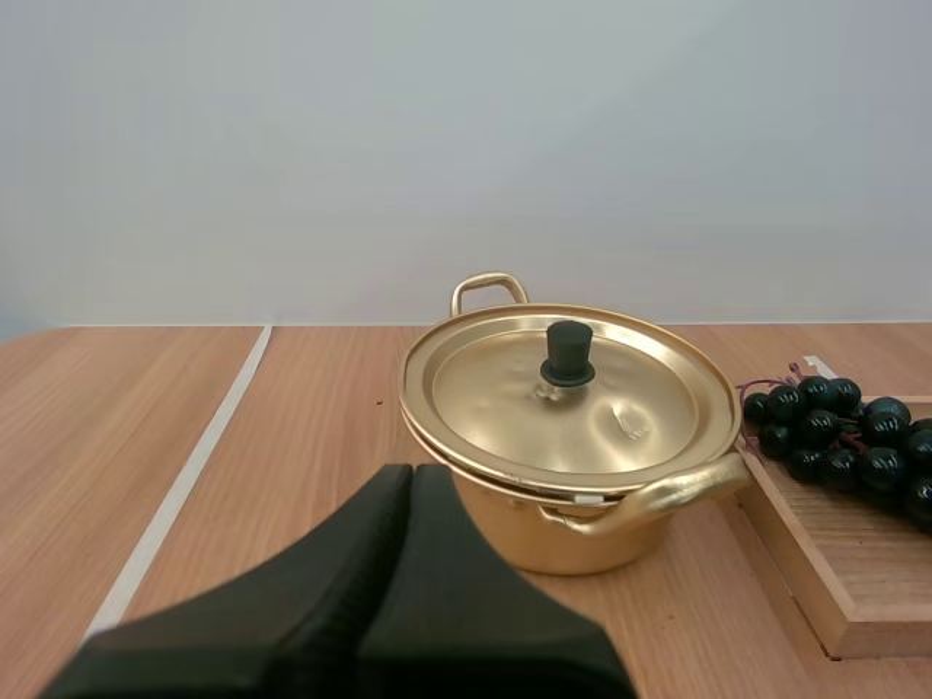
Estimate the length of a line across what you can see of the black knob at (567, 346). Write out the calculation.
Real span ≈ 3.2 cm
Edge pixels: (567, 321), (567, 386)
Apparent span = 386 − 321 = 65 px
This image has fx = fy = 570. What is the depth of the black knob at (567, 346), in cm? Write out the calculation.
Depth = focal length × real span / apparent span = 570 × 3.2 / 65 = 28.1 cm
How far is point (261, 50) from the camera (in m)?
0.382
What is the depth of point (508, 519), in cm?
24.4
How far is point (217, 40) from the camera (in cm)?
37.8
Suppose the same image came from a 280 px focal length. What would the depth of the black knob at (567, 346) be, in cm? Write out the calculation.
Depth = focal length × real span / apparent span = 280 × 3.2 / 65 = 13.8 cm
